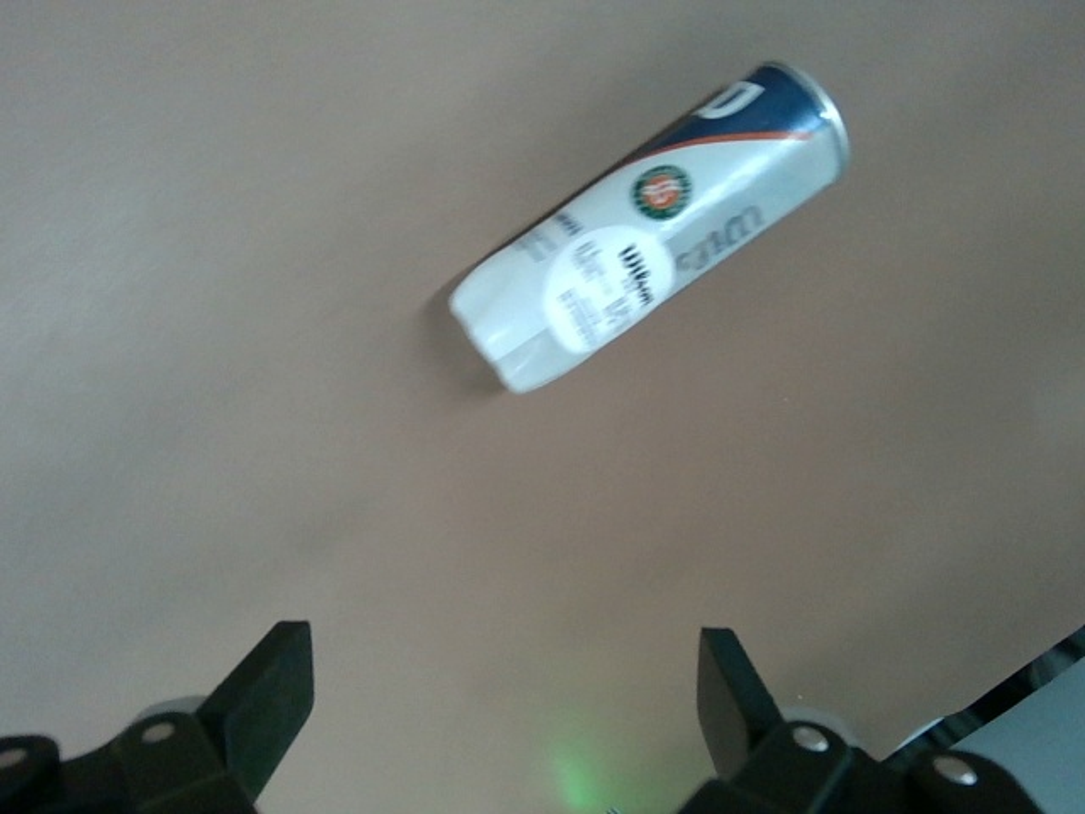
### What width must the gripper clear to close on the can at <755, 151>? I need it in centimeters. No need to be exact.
It's about 7 centimeters across.

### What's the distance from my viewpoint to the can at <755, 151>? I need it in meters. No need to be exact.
Roughly 0.32 meters.

